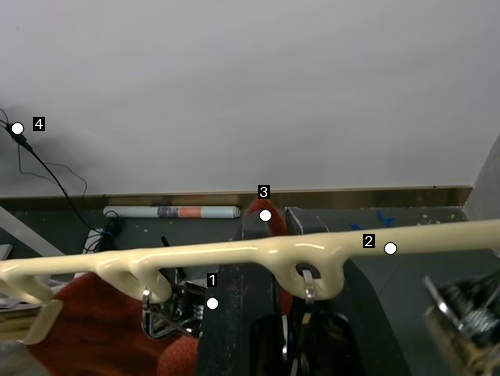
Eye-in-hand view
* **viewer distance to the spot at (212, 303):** 0.061 m
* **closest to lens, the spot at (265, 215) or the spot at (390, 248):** The spot at (390, 248)
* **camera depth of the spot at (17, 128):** 0.861 m
